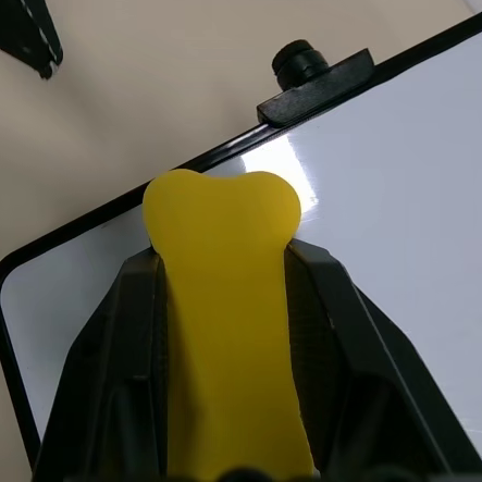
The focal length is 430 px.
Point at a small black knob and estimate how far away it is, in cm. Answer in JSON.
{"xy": [304, 62], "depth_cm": 11.2}
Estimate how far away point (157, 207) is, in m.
0.094
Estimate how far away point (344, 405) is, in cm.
6.5
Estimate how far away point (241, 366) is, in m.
0.090
